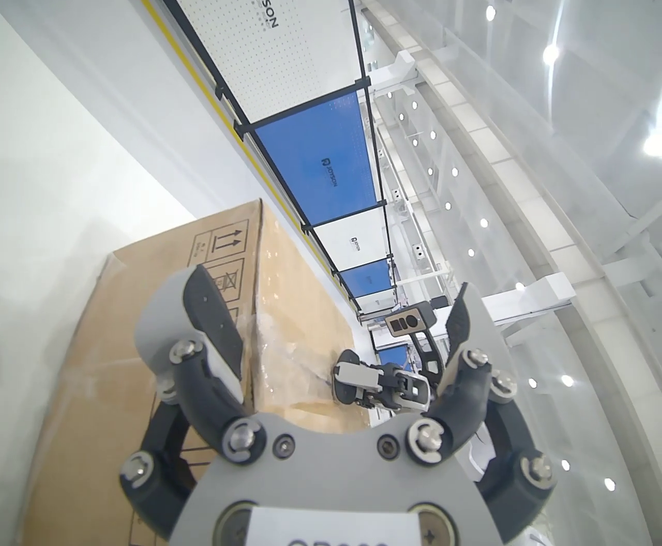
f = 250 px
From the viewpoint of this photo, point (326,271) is 150.8 in away.
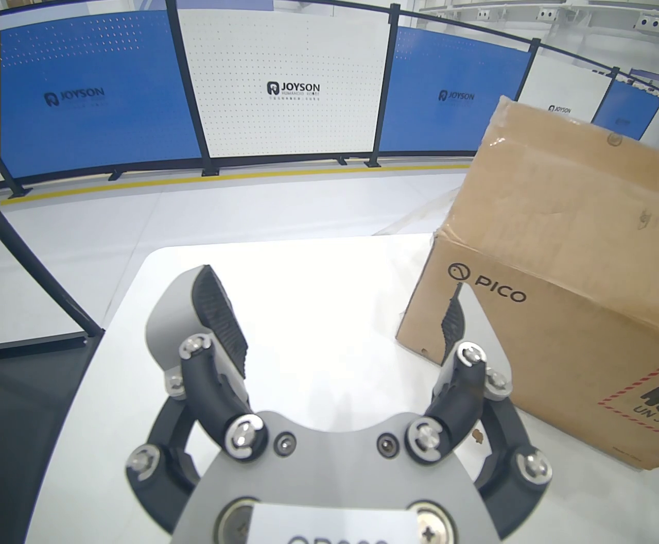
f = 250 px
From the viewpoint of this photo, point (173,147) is 71.6 in away.
